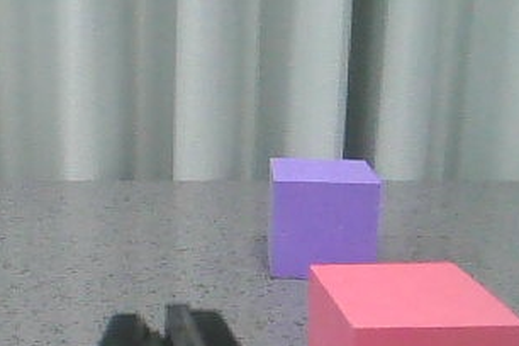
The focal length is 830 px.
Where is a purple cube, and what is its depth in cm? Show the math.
Location: (326, 199)
Endpoints: (272, 217), (377, 217)
Apparent size = 377 - 272 = 105 px
Real size: about 6.0 cm
Distance from the camera = focal length * real size / apparent size = 830 * 6.0 / 105 = 47.4 cm
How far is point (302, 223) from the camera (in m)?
0.482
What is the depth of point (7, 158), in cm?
74.5
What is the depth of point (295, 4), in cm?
69.8
